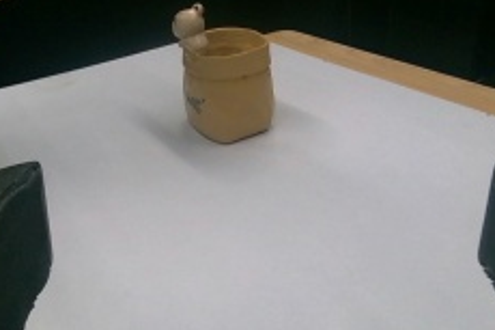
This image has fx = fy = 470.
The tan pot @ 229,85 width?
~70 mm.
